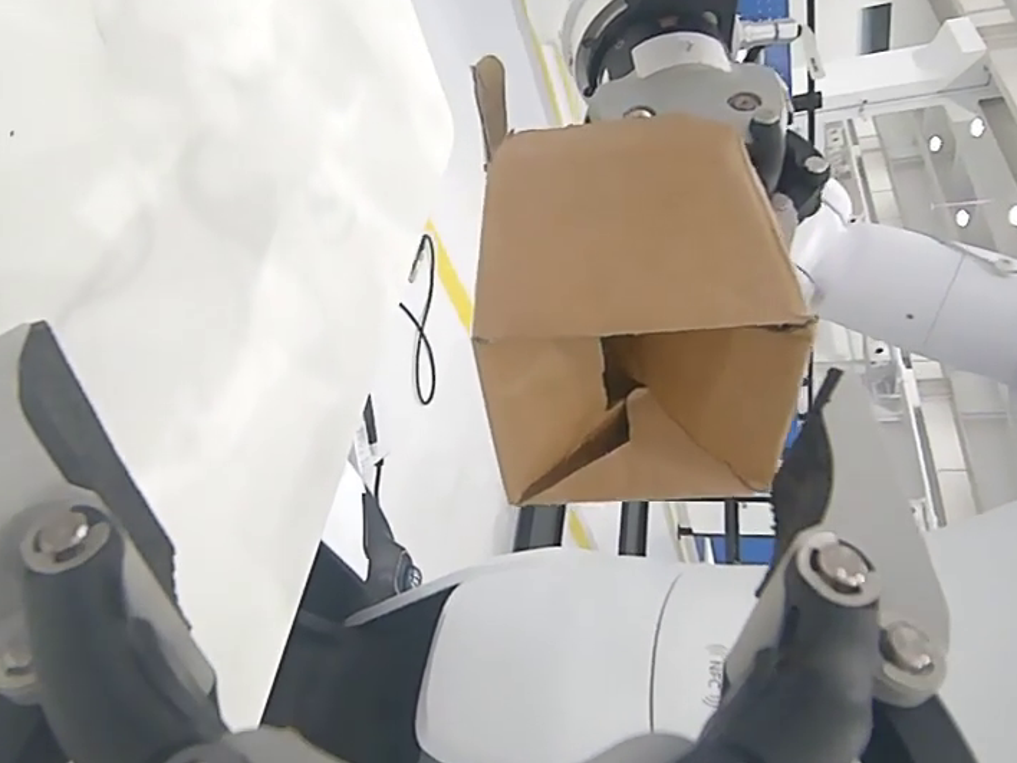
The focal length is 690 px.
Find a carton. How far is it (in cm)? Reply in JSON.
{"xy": [637, 247], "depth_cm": 18.3}
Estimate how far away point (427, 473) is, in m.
1.91
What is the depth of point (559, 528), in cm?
274.3
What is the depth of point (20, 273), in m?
0.27
